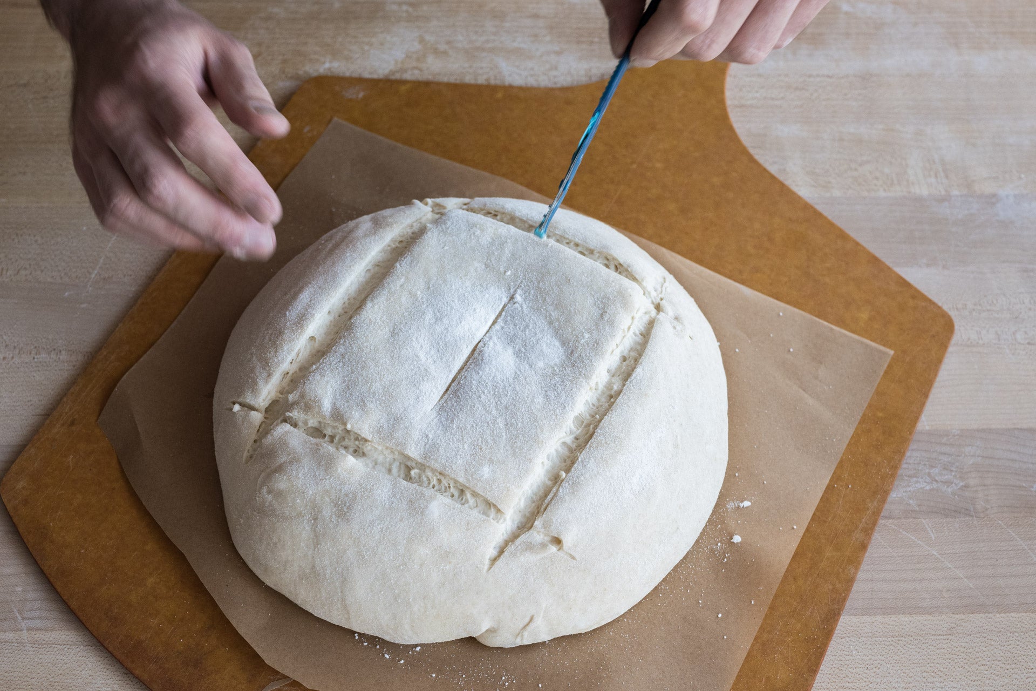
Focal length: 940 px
Give me the range from the camera to the bread dough. Use a full sentence. Answer: Along the camera's viewing axis, the bread dough is 54 cm out.
Is it the spot at pixel 893,437 or the spot at pixel 620,146 that's farther from the camera? Use a full sentence. Answer: Seen from the camera, of the spot at pixel 893,437 and the spot at pixel 620,146 the further one is the spot at pixel 620,146.
In this image, is the spot at pixel 640,569 over 25 cm away from the camera? Reply YES or NO. Answer: YES
Can you tell how far the spot at pixel 2,395 is from the camera? Use a full sentence. Answer: The scene depth at the spot at pixel 2,395 is 65 cm.
how far is the spot at pixel 2,395 from the bread dough at 470,422 in real life
Use a full sentence. Answer: The Euclidean distance from the bread dough at 470,422 to the spot at pixel 2,395 measures 34 cm.
